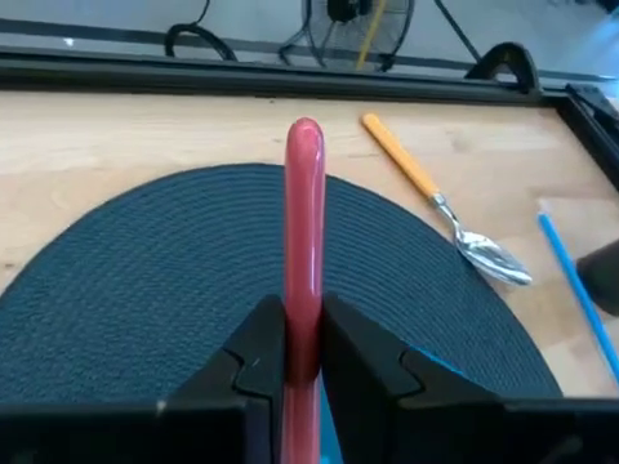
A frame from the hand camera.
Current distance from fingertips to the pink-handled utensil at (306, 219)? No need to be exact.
0.03m
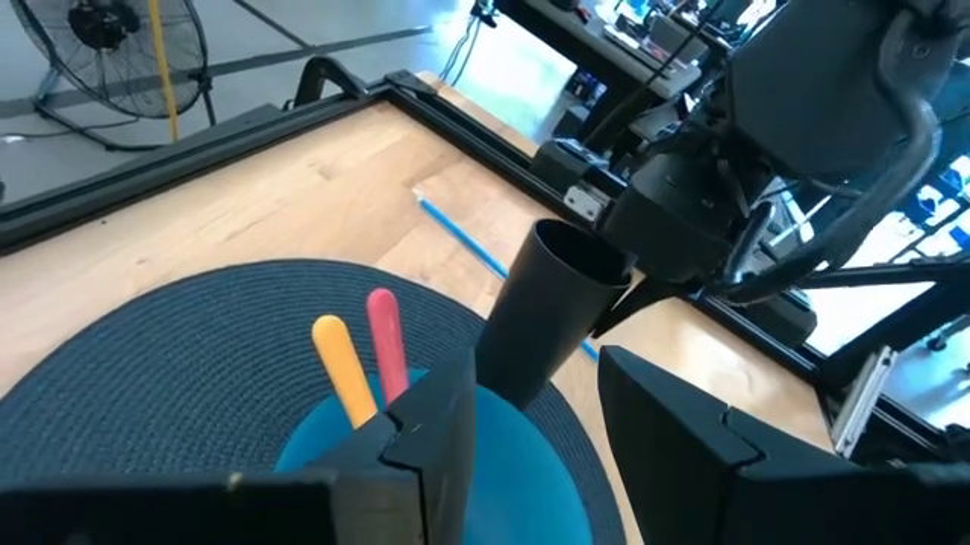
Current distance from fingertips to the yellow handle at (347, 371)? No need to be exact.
0.16m
